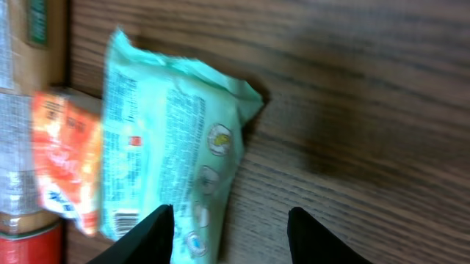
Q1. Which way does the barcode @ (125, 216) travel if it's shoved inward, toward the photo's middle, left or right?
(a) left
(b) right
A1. b

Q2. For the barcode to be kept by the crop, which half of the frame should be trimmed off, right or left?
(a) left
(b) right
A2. b

